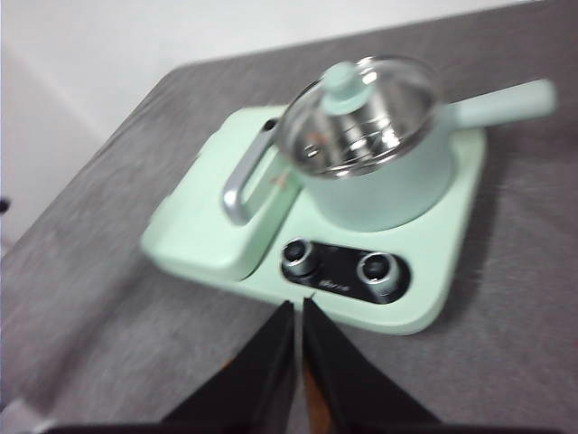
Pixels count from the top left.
the steamer @ (388, 185) offset from the gripper tips along pointing direction:
22.9 centimetres
the lid @ (361, 113) offset from the gripper tips along pointing direction:
29.2 centimetres
the steamer @ (388, 185) side relative to gripper (left/right):
right
L/R offset from the fingertips to the lid @ (361, 113):
6.2 centimetres to the right
